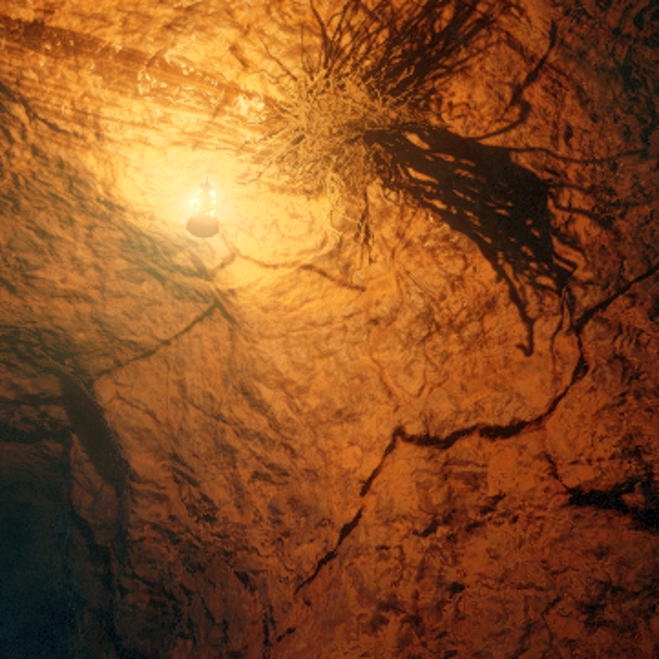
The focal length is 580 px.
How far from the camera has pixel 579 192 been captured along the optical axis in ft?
14.1

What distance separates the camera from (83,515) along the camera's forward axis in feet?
22.7

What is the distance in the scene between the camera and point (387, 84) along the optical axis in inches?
181

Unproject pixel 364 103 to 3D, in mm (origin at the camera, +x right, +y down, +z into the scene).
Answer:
(268, -1744, 4425)

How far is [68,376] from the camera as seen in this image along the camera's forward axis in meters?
6.50

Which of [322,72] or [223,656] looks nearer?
[322,72]

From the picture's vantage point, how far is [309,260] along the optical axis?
17.9 ft

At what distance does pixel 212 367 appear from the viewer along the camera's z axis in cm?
626

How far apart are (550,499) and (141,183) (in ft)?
13.2

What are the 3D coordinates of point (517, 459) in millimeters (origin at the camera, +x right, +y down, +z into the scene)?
(1318, 902, 4120)

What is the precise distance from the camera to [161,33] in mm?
4321

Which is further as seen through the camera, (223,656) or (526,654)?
(223,656)

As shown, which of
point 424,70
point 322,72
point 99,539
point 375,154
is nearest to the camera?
point 322,72

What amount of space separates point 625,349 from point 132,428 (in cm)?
492

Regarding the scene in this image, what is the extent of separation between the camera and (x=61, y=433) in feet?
22.8

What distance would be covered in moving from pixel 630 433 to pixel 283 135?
3.53 meters

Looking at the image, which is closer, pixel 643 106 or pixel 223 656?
pixel 643 106

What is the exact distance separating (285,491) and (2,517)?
163 inches

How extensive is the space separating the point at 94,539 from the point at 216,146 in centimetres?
465

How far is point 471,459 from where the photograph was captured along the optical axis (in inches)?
174

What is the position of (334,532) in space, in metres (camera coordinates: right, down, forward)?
(0.05, 1.66, 4.87)

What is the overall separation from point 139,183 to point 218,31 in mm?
1416

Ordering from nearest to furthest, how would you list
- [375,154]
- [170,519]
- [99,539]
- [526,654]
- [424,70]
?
[526,654] → [424,70] → [375,154] → [170,519] → [99,539]
